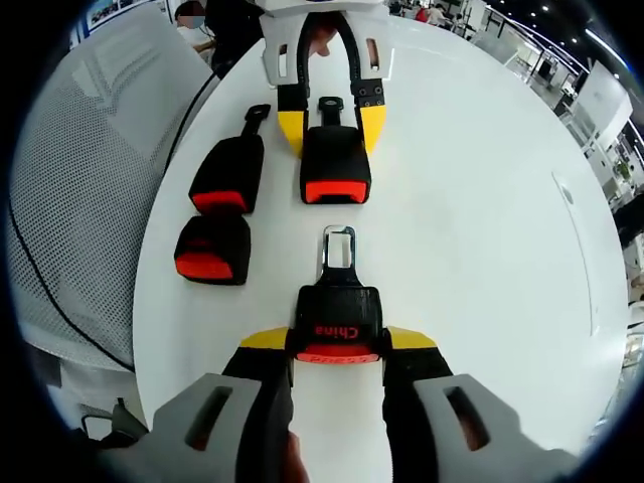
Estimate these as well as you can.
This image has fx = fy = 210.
Question: Is the surface at (299,411) nearer the camera than the surface at (268,346), or is it the reverse?
1. the surface at (299,411)
2. the surface at (268,346)
Answer: 2

Question: Give me the range from the camera to the surface at (467,341).
1. 9.0 cm
2. 12.8 cm
Answer: 2

Question: What's the range from the camera to the surface at (377,401)?
1. 11.2 cm
2. 8.0 cm
Answer: 1

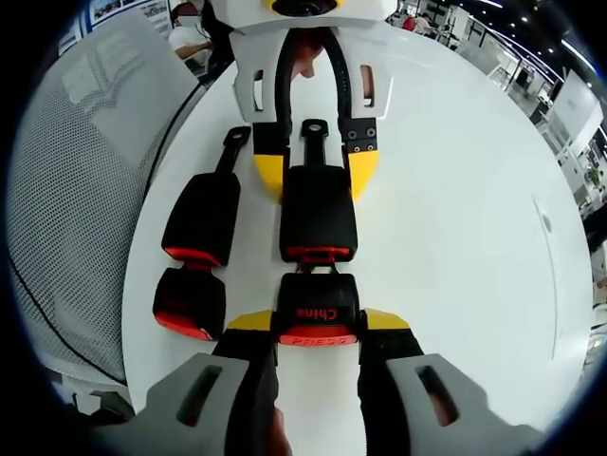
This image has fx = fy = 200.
Question: Is the surface at (165,321) nearer the camera than the surface at (401,173), or is it the reverse?
1. the surface at (401,173)
2. the surface at (165,321)
Answer: 2

Question: Give me the range from the camera to the surface at (351,389).
1. 6.1 cm
2. 10.9 cm
Answer: 2

Question: What's the range from the camera to the surface at (293,396)?
1. 10.6 cm
2. 5.8 cm
Answer: 1

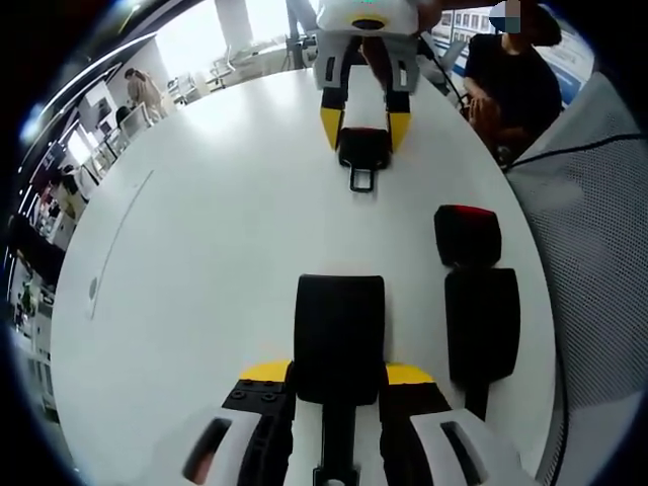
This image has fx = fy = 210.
Question: Is the surface at (281,172) nearer the camera than the surface at (302,245), or is it the reverse?
1. the surface at (302,245)
2. the surface at (281,172)
Answer: 1

Question: Give me the range from the camera to the surface at (199,275).
1. 27.8 cm
2. 16.1 cm
3. 5.4 cm
4. 9.4 cm
Answer: 2

Question: What's the range from the camera to the surface at (318,196)?
1. 8.1 cm
2. 18.7 cm
3. 12.3 cm
Answer: 2

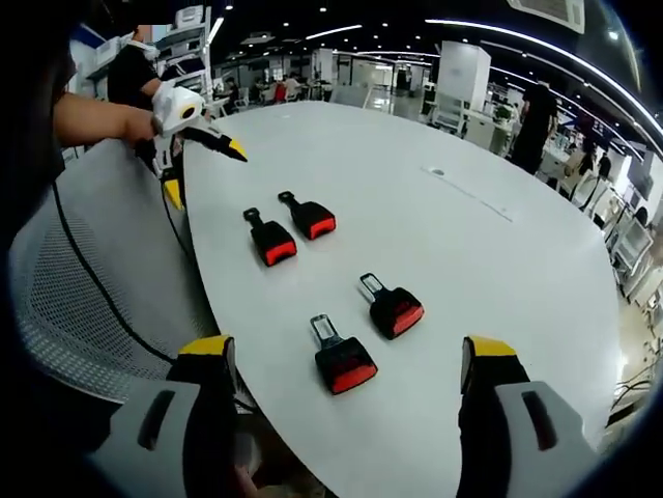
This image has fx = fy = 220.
Question: Is the surface at (225,223) nearer the camera than the surface at (298,348), or is it the reverse?
1. the surface at (298,348)
2. the surface at (225,223)
Answer: 1

Question: Give me the range from the camera to the surface at (481,226).
1. 42.6 cm
2. 26.4 cm
Answer: 1

Question: What's the range from the camera to the surface at (387,372)?
1. 21.0 cm
2. 37.2 cm
Answer: 1

